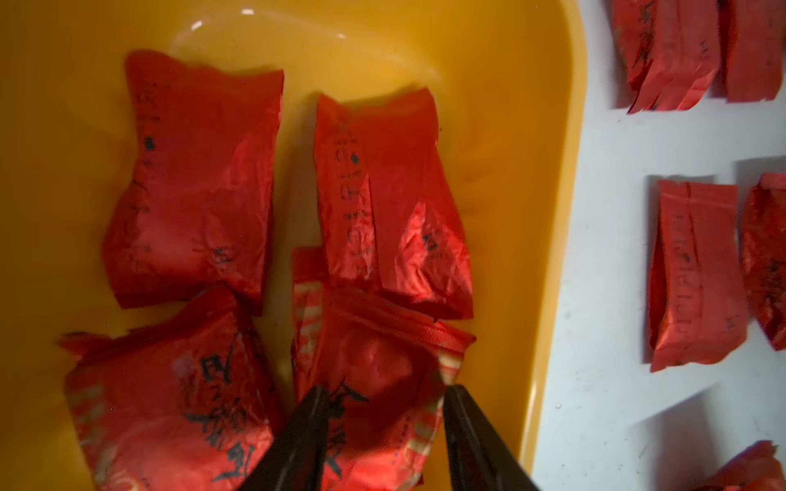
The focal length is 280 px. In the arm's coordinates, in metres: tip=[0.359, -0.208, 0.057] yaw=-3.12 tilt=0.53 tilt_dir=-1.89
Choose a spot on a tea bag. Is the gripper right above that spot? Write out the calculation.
Tea bag: at (374, 362)
Where the gripper would land: (388, 395)
Offset right in the picture ≈ -0.005 m
Offset up in the picture ≈ 0.012 m
Picture right, in the arm's axes = (cos(yaw), sin(yaw)) = (cos(-3.12), sin(-3.12)) = (-1.000, -0.022)
Picture up, in the arm's axes = (-sin(yaw), cos(yaw)) = (0.022, -1.000)
Move = offset right · picture right + offset up · picture up = -0.005 · (-1.000, -0.022) + 0.012 · (0.022, -1.000) = (0.005, -0.012) m
Goal = tip + move = (0.359, -0.208) + (0.005, -0.012) = (0.364, -0.220) m
Length of the move = √(0.005² + (-0.012)²) = 0.013 m
Lined up (within 0.02 m)? 0.013 < 0.02, so yes
